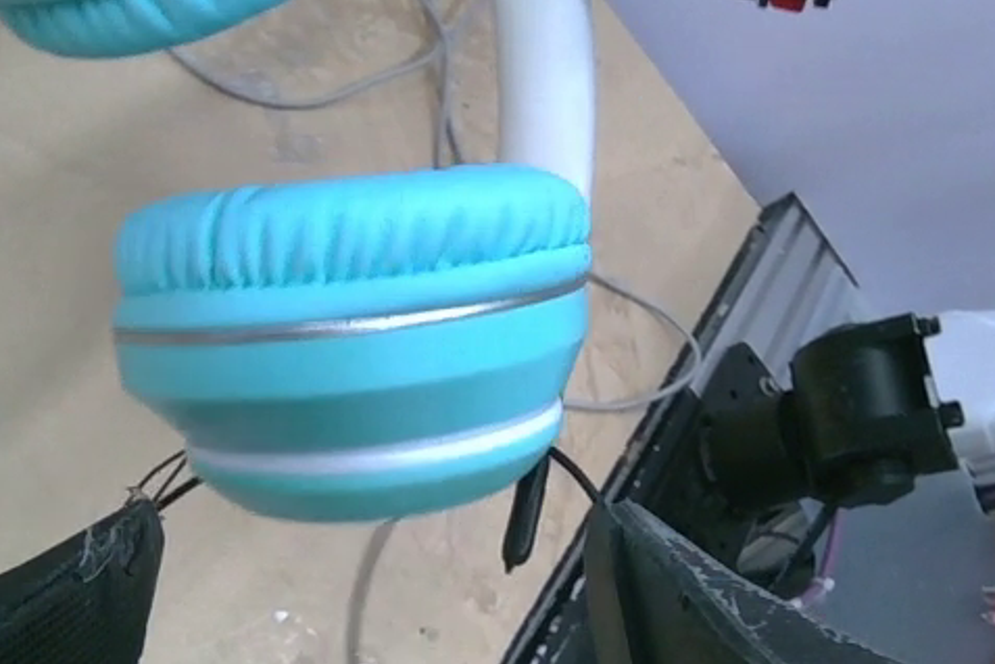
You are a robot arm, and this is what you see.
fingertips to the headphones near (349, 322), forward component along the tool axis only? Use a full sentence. Along where the gripper points, the separation between its tips and the headphones near (349, 322) is 0.2 inches.
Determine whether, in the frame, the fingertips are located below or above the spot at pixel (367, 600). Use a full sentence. In the frame, the fingertips are above the spot at pixel (367, 600).
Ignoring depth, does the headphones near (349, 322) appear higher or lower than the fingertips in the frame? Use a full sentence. In the frame, the headphones near (349, 322) appears higher than the fingertips.
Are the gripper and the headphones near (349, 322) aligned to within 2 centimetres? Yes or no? No
